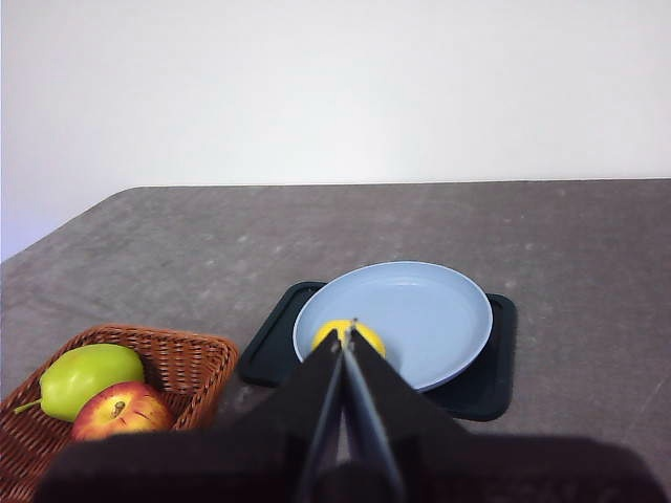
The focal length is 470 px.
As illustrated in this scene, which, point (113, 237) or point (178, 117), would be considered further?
point (178, 117)

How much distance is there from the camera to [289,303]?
57.5cm

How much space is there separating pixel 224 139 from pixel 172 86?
13.3 centimetres

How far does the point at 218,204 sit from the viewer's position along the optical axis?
88.5 centimetres

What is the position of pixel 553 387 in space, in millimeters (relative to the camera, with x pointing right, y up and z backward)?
(182, -120, -413)

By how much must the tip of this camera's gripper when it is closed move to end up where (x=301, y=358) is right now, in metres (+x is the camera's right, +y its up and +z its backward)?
(-0.042, -0.075, -0.332)

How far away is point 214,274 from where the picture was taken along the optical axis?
67.6 centimetres

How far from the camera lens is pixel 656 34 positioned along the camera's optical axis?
1.944 feet

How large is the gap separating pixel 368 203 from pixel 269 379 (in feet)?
1.279

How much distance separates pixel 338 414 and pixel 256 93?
806 mm

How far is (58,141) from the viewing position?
1.052m

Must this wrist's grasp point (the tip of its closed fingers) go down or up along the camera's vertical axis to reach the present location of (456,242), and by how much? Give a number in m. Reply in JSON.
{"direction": "up", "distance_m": 0.040}

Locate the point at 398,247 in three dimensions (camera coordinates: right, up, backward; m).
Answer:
(0.076, 0.003, -0.649)

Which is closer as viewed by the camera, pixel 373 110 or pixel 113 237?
pixel 373 110

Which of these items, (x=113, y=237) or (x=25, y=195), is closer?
(x=113, y=237)

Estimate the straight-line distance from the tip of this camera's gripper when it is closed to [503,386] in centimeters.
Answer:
33.6

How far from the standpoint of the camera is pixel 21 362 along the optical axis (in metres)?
0.578

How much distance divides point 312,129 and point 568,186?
428mm

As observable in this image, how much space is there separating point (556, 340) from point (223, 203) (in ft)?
2.069

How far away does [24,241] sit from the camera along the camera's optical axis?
1275 millimetres

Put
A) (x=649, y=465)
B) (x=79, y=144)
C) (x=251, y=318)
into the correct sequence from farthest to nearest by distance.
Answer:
(x=79, y=144) → (x=251, y=318) → (x=649, y=465)

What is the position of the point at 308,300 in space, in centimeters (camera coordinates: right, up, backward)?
(-3.9, -5.6, -52.8)

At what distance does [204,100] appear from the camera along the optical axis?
0.881 meters

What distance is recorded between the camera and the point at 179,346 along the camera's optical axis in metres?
0.462

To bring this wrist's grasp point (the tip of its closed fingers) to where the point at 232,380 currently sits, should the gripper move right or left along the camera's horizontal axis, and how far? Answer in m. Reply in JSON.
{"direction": "left", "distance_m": 0.115}

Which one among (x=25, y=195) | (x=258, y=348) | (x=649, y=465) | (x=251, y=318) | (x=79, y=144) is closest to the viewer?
(x=649, y=465)

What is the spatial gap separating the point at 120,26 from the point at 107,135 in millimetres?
238
